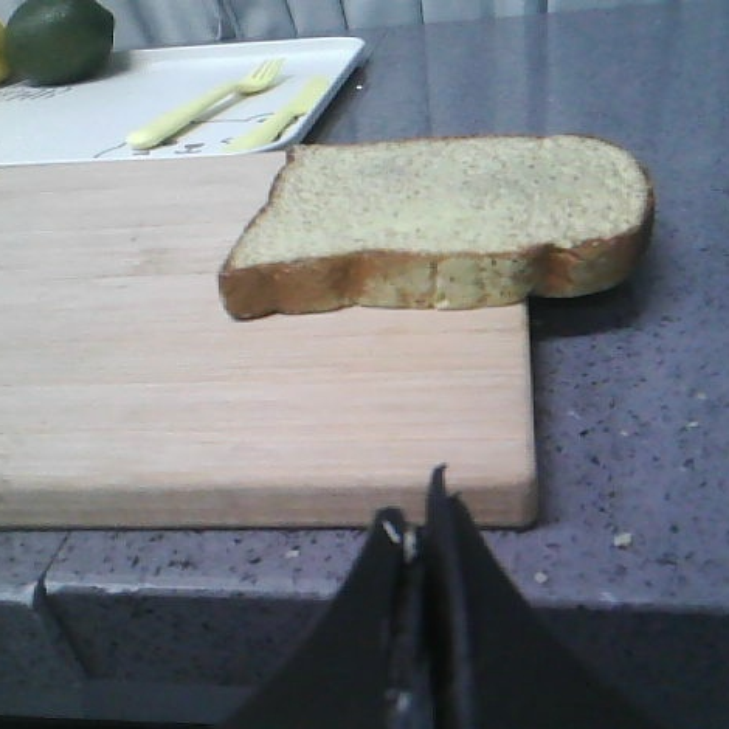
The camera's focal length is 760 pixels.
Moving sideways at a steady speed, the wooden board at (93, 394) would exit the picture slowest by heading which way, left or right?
Right.
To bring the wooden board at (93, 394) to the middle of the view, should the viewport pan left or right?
Left.
